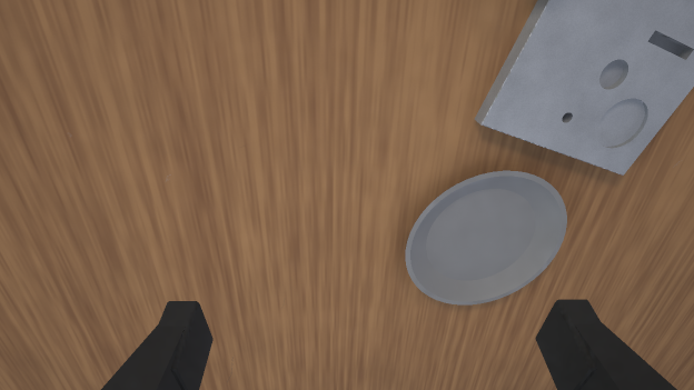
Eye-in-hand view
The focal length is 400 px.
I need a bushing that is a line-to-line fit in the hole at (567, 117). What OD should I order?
7 mm.
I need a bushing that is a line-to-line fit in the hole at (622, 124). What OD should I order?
35 mm.
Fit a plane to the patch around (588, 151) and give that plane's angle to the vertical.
90°.
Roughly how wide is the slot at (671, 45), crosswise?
7 mm.
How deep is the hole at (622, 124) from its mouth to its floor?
3 mm.
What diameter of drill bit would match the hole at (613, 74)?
18 mm.
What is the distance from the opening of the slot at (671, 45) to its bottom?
7 mm.
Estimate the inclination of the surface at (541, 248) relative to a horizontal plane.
33°.
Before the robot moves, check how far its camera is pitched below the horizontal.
61°.
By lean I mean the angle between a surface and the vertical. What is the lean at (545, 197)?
56°.
